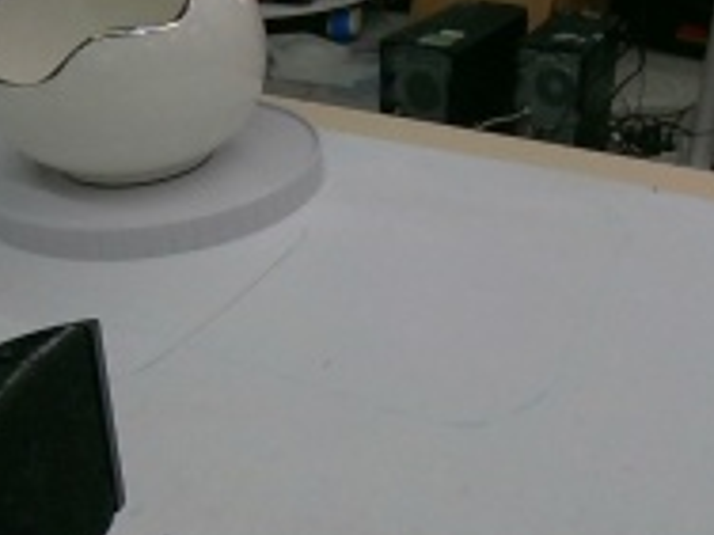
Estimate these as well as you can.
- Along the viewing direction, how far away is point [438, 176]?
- ~16.6 in
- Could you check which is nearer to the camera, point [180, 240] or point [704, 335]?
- point [704, 335]
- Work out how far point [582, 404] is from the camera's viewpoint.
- ~10.5 in
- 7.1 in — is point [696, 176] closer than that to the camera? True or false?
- false
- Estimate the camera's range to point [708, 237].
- ~14.0 in
